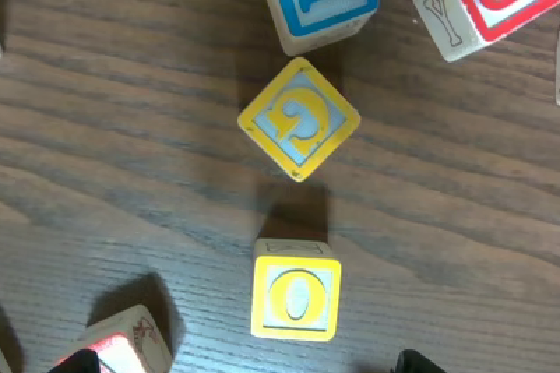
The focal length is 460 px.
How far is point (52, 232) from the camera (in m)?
0.187
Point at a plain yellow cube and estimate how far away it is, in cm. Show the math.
Location: (296, 289)
Edge pixels: (252, 288), (338, 291)
Size in pixels = √((338 - 252)² + (291 - 288)²) = 86 px
Real size ≈ 2.9 cm
Depth = focal length × real size / size in pixels = 460 × 2.9 / 86 = 15.5 cm
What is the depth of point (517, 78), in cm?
17.3
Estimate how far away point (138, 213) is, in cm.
18.5
